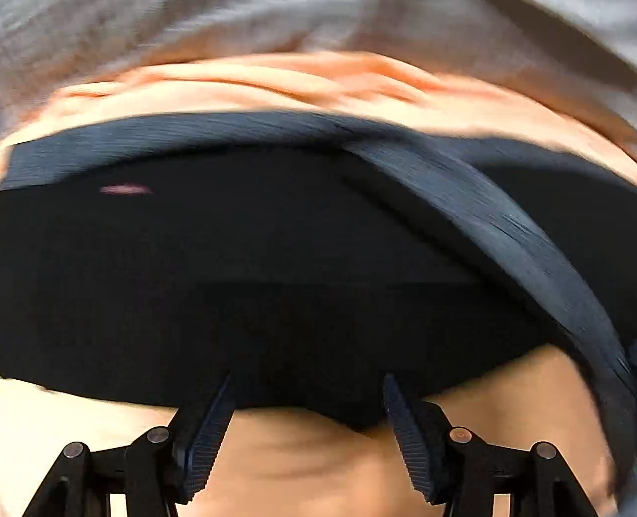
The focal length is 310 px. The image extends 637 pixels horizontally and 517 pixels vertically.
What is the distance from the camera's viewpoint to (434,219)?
176 millimetres

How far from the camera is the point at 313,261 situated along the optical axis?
0.555ft

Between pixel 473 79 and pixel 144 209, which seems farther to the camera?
pixel 473 79

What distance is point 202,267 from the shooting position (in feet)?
0.530

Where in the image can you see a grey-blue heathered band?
(495, 234)

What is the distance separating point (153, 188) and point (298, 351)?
135 millimetres

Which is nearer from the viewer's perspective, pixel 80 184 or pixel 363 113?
pixel 80 184

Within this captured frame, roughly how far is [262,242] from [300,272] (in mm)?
27

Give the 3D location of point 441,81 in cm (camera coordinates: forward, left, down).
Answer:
(22.2, -10.7, -15.8)

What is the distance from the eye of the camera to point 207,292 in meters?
0.158

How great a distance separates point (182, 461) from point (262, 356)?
3.70 inches

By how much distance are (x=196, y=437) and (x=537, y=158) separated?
0.313m

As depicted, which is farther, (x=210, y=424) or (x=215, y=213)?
(x=215, y=213)

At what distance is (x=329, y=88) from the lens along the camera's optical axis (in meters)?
0.226

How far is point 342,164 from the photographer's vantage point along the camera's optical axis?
0.189 m

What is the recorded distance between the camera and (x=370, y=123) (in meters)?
0.181

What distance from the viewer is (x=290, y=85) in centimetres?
21.8

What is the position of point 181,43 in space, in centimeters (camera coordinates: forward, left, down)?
(17.8, 10.3, -17.1)

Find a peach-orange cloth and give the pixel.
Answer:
(306, 498)
